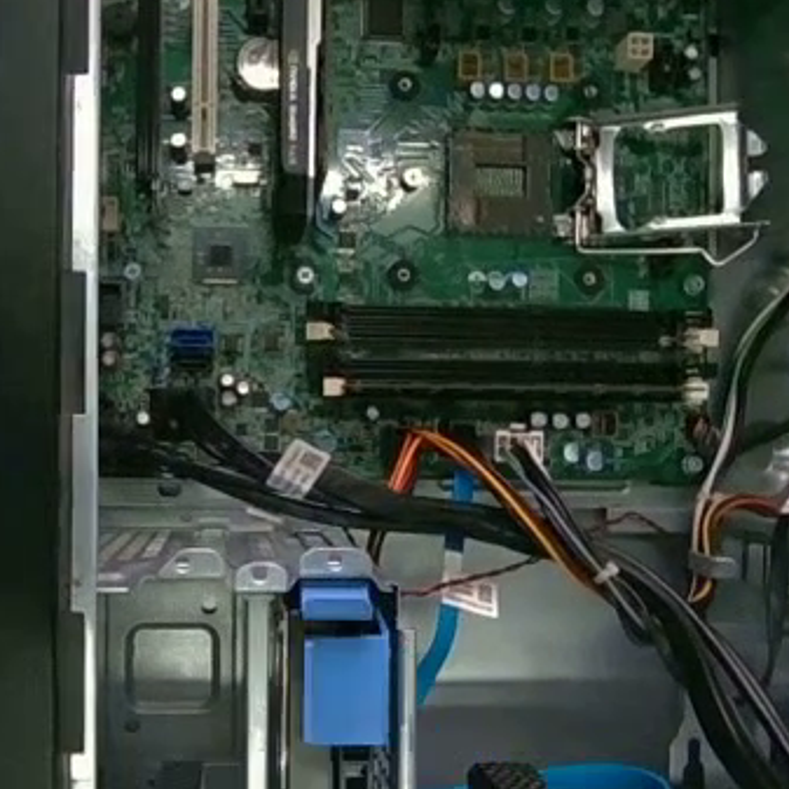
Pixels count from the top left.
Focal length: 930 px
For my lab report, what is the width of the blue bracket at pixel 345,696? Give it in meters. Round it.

Around 0.02 m.

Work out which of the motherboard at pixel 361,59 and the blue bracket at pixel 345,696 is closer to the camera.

The blue bracket.

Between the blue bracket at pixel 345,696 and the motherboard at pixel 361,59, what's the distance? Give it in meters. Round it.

Around 0.26 m.

